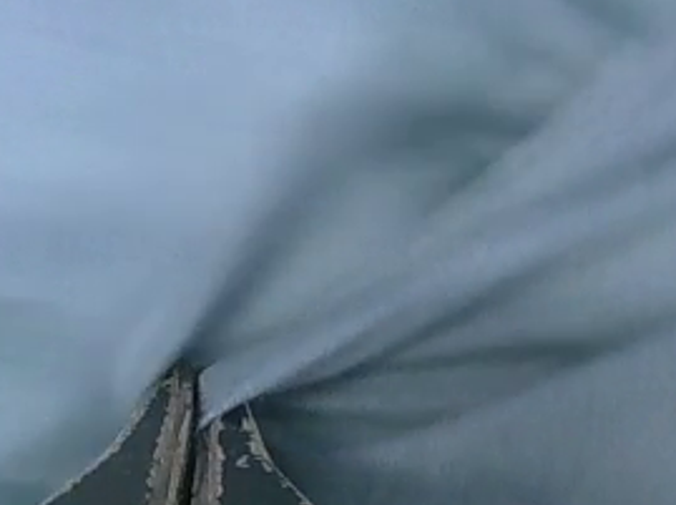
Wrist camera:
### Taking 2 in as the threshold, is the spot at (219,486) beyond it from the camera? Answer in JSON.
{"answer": true}

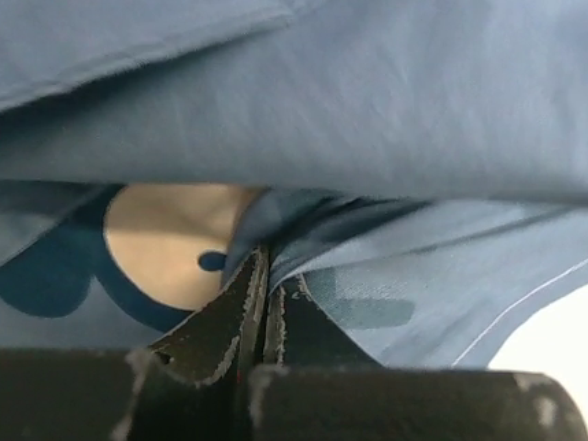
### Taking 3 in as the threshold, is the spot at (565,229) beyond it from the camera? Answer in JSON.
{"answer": true}

